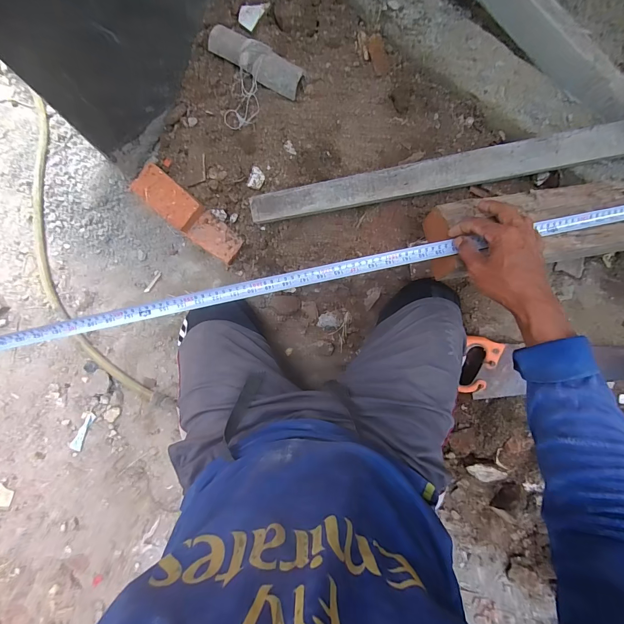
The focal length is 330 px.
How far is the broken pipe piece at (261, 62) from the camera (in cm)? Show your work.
Opposite edges: (210, 30), (298, 87)
Actual size ~ 20.6 cm
Apparent size = sqrt((298 - 210)**2 + (87 - 30)**2) = 105 px
Distance from the camera = focal length * actual size / apparent size = 330 * 20.6 / 105 = 64.7 cm
